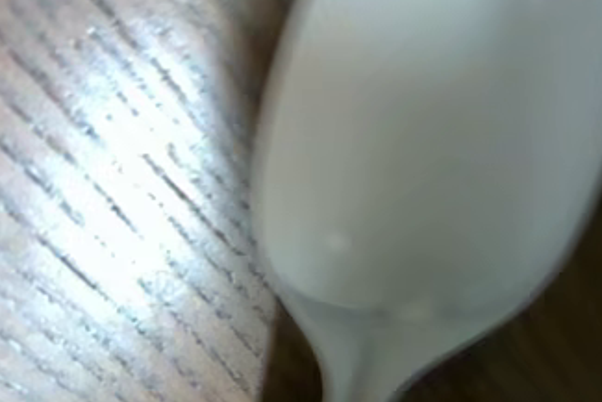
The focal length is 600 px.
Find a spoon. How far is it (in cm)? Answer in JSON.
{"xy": [449, 93], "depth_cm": 6.0}
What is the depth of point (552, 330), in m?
0.079
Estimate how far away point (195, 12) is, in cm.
5.9
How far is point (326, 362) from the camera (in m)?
0.080
